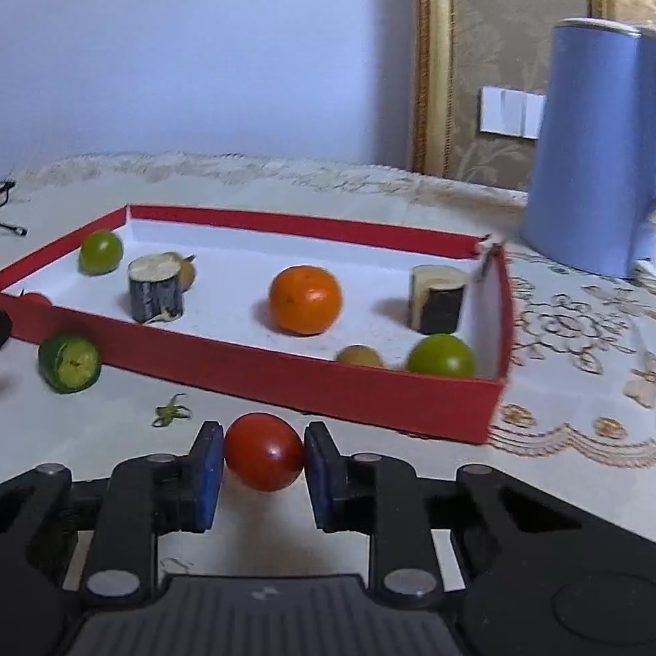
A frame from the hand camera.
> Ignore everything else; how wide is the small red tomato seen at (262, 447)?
Approximately 23 mm.
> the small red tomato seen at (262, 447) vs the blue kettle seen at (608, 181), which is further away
The blue kettle lies farther out.
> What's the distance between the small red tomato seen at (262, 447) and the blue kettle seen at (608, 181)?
Roughly 403 mm.
